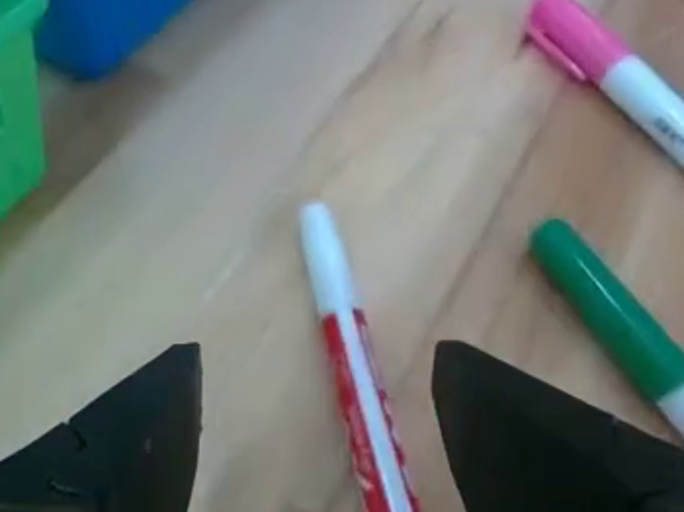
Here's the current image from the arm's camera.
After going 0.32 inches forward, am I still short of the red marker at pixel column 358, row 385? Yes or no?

Yes.

